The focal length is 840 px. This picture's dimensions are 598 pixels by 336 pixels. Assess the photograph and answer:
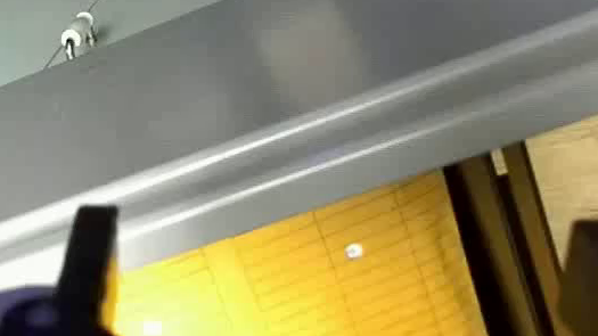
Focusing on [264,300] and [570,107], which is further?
[264,300]

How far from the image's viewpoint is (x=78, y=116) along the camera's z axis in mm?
367

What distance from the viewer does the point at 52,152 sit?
1.080 ft

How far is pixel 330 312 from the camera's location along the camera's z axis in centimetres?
51.1

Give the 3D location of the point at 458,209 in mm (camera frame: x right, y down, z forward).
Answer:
(90, 24, 504)

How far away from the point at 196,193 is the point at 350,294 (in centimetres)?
26.8

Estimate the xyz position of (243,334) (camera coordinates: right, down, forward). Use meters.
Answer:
(-0.035, 0.102, 0.512)

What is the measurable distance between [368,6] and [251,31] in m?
0.062

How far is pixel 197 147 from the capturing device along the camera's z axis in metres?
0.277

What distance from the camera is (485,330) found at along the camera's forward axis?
0.522m

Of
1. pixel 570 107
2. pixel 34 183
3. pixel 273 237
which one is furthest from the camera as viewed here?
pixel 273 237

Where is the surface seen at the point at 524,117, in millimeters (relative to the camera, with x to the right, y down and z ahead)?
(62, -14, 245)

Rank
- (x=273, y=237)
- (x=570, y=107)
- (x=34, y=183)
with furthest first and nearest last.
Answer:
(x=273, y=237) > (x=34, y=183) > (x=570, y=107)

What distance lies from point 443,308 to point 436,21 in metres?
0.242

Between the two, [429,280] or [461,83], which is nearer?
[461,83]

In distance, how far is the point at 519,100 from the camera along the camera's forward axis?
0.244 metres

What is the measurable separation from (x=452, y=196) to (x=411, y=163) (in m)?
0.262

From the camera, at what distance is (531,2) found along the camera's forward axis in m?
0.306

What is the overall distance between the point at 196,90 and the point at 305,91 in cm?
6.6

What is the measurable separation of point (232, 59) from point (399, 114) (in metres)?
0.126

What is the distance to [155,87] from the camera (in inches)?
14.64

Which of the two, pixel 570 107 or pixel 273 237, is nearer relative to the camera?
pixel 570 107

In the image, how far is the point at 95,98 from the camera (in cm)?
39.0
